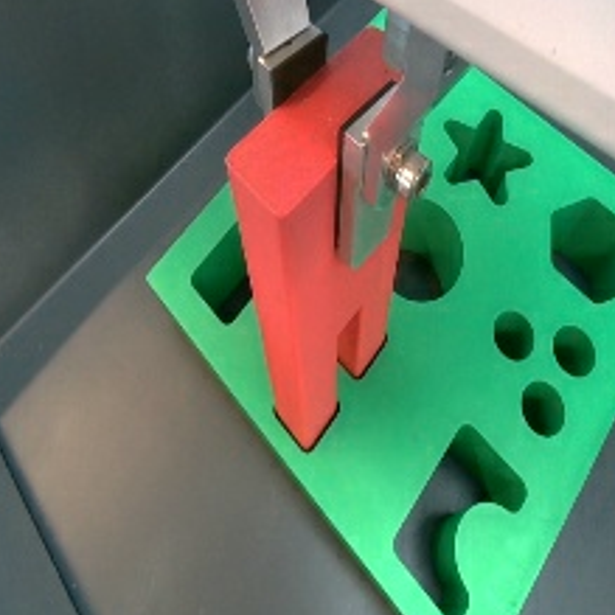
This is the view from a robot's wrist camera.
What's the depth to the surface at <355, 526>? In inches, please. Roughly is fine. Answer in a sentence. -> It's 8 inches away.
Give the depth of the surface at <192, 259> relative to the camera. In inches, please. Roughly is fine. Tell me briefly. -> Close to 10 inches.
Which one is more distant from the lens: the surface at <60, 155> or the surface at <366, 282>? Answer in a sentence. -> The surface at <60, 155> sits farther back.
How far from the surface at <186, 240> is the surface at <366, 282>? In inches, please. Roughly is fine. Tell me briefly. -> Approximately 5 inches.
